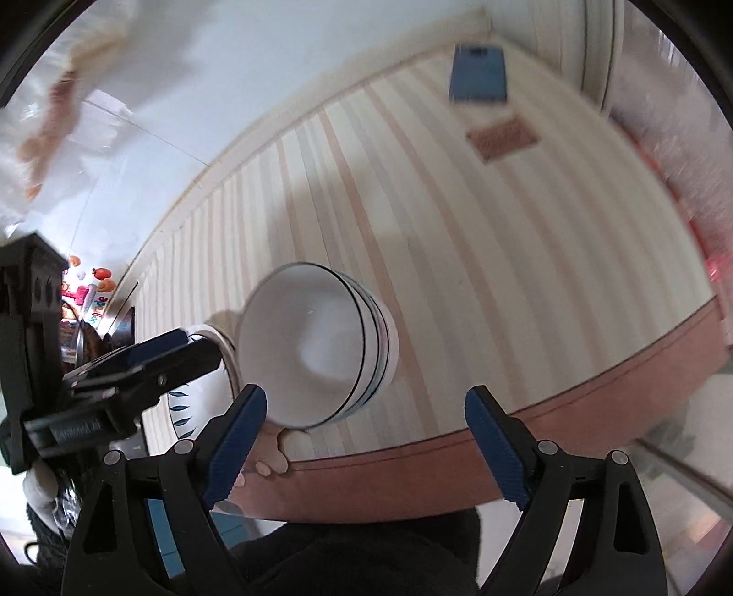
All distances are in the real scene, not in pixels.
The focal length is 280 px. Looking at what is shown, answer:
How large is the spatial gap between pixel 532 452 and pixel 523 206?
0.233 meters

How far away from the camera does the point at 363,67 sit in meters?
0.326

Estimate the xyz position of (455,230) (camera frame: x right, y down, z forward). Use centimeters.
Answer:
(8.5, -7.4, 25.0)

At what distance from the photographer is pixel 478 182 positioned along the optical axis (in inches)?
9.69

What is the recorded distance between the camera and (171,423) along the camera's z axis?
40.8 centimetres

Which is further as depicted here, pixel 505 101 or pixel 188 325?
pixel 188 325

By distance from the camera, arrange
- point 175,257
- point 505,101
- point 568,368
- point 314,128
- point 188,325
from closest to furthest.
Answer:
point 568,368, point 505,101, point 314,128, point 188,325, point 175,257

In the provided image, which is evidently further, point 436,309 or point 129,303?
point 129,303

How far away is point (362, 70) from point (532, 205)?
34.2 centimetres

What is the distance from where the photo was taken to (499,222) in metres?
0.232

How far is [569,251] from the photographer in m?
0.199

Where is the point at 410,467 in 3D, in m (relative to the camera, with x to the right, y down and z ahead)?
(0.042, 0.146, 0.228)

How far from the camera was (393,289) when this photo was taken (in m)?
0.267

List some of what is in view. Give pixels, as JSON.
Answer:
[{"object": "bowls", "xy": [316, 353]}]

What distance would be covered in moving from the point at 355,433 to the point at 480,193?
265 mm

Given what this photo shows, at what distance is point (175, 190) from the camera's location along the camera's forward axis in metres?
0.431

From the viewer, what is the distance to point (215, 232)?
422 mm

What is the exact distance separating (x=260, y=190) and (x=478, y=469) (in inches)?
17.77
